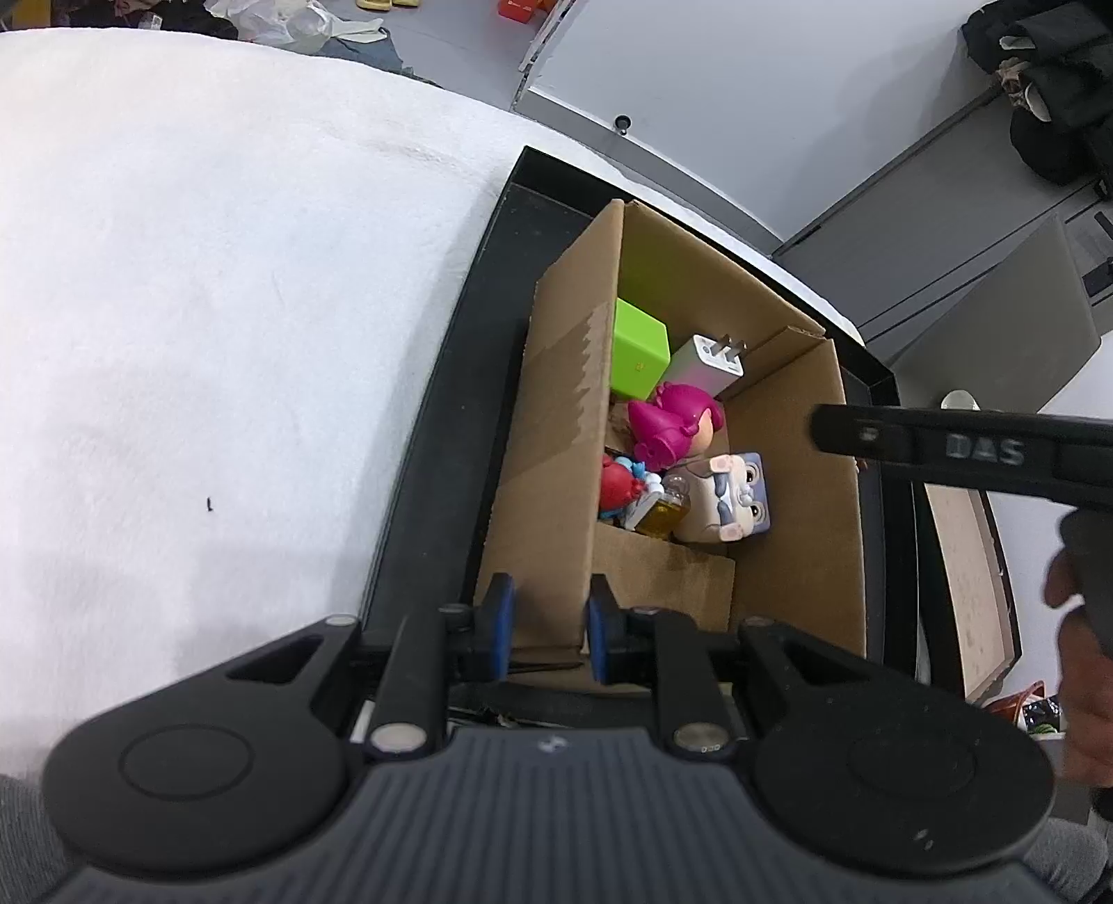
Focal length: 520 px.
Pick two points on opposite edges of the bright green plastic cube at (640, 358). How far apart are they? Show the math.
True span ≈ 4.5 cm
Edge pixels: (637, 398), (644, 312)
Apparent span = sqrt((644 - 637)^2 + (398 - 312)^2) = 86 px
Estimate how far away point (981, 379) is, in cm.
58.1
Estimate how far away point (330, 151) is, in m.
0.270
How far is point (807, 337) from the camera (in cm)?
27.0
